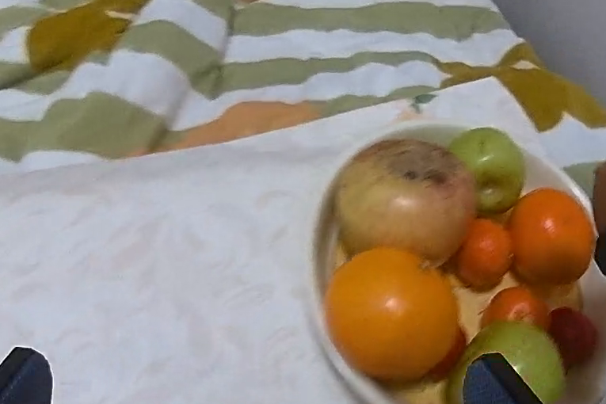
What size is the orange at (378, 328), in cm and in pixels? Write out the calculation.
Physical span ≈ 5.2 cm
Endpoints: (352, 366), (425, 262)
Span in the image = √((425 - 352)² + (366 - 262)²) = 127 px
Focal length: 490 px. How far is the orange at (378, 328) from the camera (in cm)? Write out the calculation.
Distance from the camera = focal length · physical span / span in the image = 490 · 5.2 / 127 = 20.1 cm
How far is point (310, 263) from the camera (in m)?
0.231
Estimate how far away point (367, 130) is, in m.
0.340
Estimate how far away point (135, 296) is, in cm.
25.2
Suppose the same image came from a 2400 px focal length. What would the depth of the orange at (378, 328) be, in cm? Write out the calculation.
Distance from the camera = focal length · physical span / span in the image = 2400 · 5.2 / 127 = 98.3 cm
